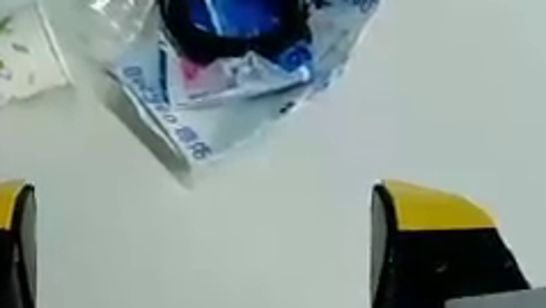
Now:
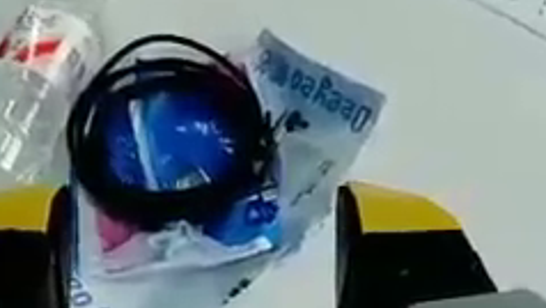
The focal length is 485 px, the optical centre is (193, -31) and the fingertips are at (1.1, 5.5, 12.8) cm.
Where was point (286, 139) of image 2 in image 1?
[315, 16]
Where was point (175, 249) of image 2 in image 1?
[242, 76]
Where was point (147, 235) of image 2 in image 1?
[224, 61]
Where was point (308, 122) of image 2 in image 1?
[330, 3]
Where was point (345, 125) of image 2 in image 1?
[355, 8]
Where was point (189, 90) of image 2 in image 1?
out of view
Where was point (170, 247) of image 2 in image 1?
[239, 73]
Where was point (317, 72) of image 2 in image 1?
out of view
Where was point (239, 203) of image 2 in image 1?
[285, 51]
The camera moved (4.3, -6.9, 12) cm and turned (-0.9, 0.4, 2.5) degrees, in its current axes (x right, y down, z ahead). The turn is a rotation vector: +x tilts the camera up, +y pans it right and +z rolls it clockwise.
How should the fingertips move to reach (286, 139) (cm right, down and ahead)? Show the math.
In image 1: (315, 16)
Lens distortion: noticeable, but triangulation still works here
Without the rotation = (315, 16) rotated by (0.9, -0.4, -2.5) degrees = (313, 3)
Shift in y = 3 − 139 = -136 px
Pixels from centre = 3 − (-31) = 34 px
Depth = (focal length × move down − pixels from centre × move ahead) ÷ shift = (485 × (-6.9) − 34 × 12) ÷ (-136) = (-3346.5 − 408) ÷ (-136) = -3754.5 ÷ (-136) = 27.6 cm
Right of the camera ≈ 5.6 cm
Down from the camera ≈ 10.3 cm
From the fingertips = (right, down, depth) − fingertips = (5.6, 10.3, 27.6) − (1.1, 5.5, 12.8) = (4.5, 4.8, 14.8) cm
Between the fingers? no
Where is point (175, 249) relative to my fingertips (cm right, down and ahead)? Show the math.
In image 1: (242, 76)
Lens distortion: too large to triangulate
Estimated depth ≈ 20.4 cm
Right of the camera ≈ -0.9 cm
Down from the camera ≈ 13.4 cm
From the fingertips = (right, down, depth) − fingertips = (-0.9, 13.4, 20.4) − (1.1, 5.5, 12.8) = (-2.0, 7.9, 7.6) cm
Between the fingers? no
